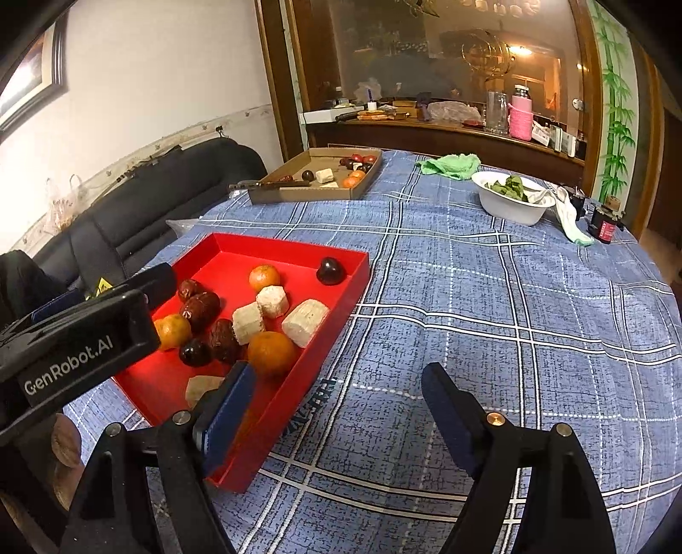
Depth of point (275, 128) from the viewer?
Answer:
about 142.8 cm
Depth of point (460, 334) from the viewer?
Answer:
about 20.6 cm
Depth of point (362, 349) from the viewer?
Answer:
about 20.6 cm
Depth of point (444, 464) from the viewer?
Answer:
about 12.9 cm
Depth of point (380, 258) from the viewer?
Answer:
about 29.9 cm
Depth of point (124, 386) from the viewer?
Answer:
about 17.5 cm
